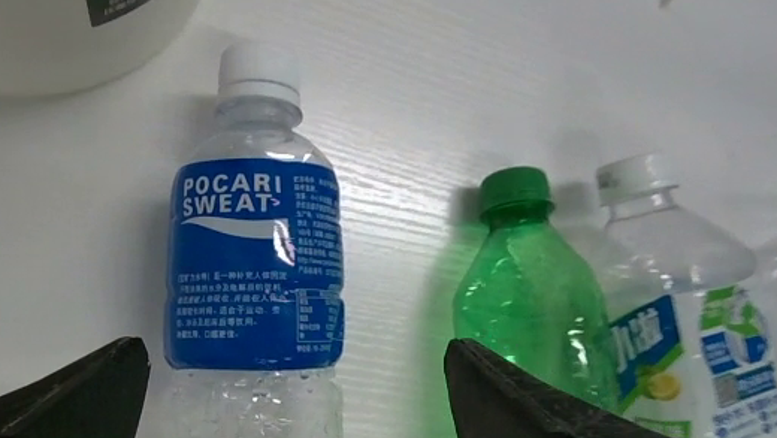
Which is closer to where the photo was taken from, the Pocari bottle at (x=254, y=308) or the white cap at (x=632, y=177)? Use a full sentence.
Out of the Pocari bottle at (x=254, y=308) and the white cap at (x=632, y=177), closest to the camera is the Pocari bottle.
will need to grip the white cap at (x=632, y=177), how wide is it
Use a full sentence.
To fit around the white cap at (x=632, y=177), the fingers should spread 1.7 cm.
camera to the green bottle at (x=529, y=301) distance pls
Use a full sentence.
From where the picture was taken, the green bottle at (x=529, y=301) is about 23.6 cm away.
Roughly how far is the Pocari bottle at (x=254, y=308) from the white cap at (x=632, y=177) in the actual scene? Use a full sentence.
The segment joining the Pocari bottle at (x=254, y=308) and the white cap at (x=632, y=177) has a length of 18.0 cm.
